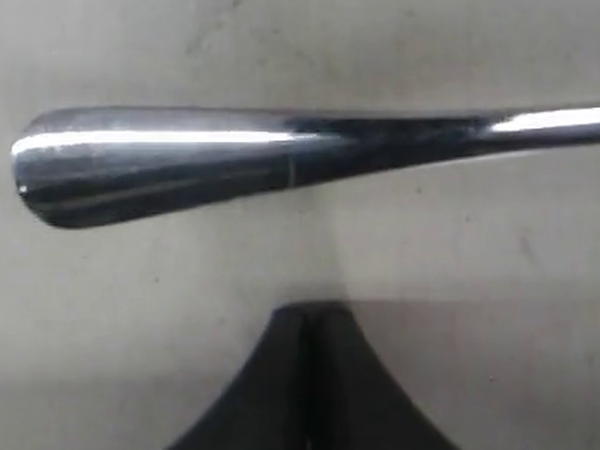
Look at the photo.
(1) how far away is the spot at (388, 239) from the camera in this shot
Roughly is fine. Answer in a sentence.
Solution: The spot at (388, 239) has a depth from the camera of 12 cm.
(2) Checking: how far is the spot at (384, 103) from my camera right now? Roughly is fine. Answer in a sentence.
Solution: The spot at (384, 103) sits 11 cm from the camera.
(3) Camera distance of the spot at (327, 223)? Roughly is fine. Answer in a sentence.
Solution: From where the picture was taken, the spot at (327, 223) is about 12 cm away.
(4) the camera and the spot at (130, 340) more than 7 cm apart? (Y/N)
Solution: Y
